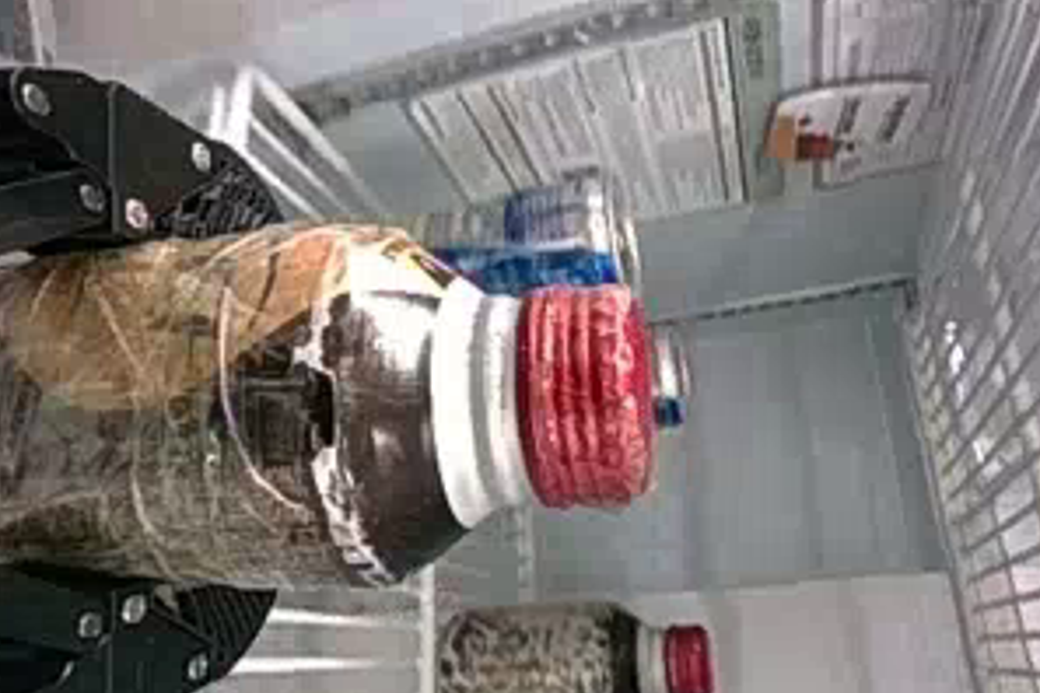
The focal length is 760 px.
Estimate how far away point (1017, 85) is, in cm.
27.4
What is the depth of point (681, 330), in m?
0.561
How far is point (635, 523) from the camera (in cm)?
54.6
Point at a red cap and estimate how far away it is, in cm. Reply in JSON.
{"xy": [586, 411], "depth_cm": 11.6}
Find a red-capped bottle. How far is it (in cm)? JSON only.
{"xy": [555, 670], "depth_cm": 35.0}
